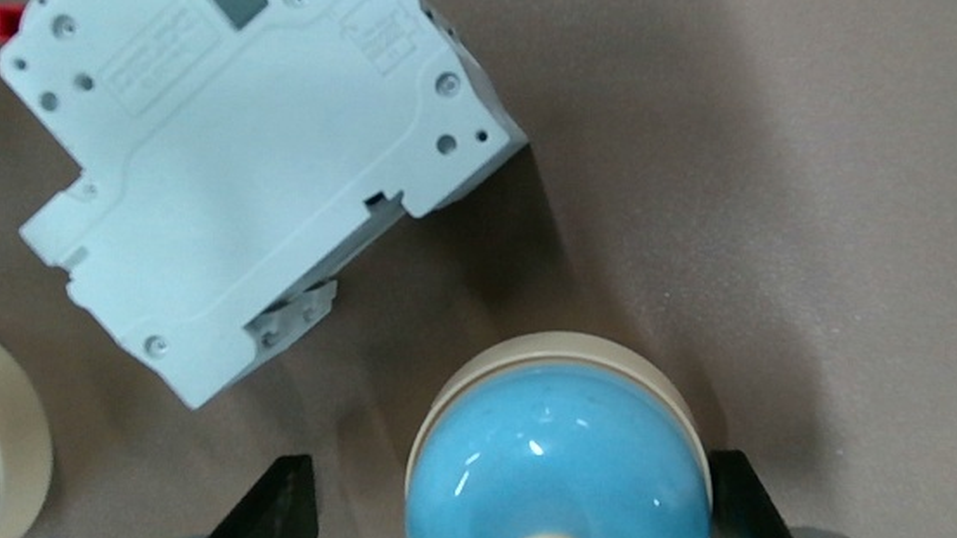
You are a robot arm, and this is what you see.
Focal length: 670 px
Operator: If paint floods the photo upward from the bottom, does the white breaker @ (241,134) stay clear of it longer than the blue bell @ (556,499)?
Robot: Yes
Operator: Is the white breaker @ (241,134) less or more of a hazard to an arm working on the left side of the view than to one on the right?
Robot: More
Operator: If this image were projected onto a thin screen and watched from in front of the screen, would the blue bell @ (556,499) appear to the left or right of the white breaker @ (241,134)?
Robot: Right
